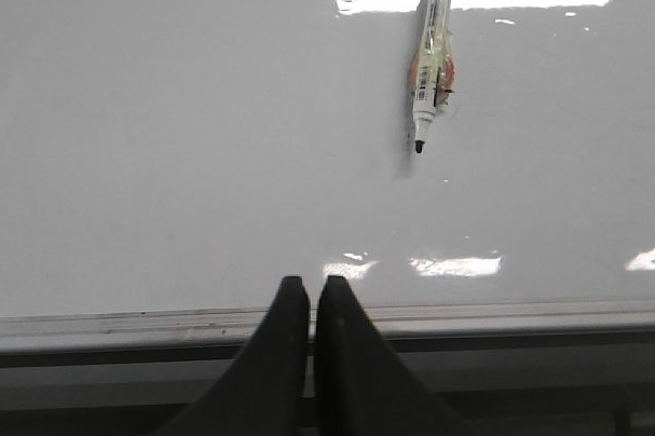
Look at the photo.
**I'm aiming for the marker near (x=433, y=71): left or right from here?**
right

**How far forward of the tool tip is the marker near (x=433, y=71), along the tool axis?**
243 millimeters

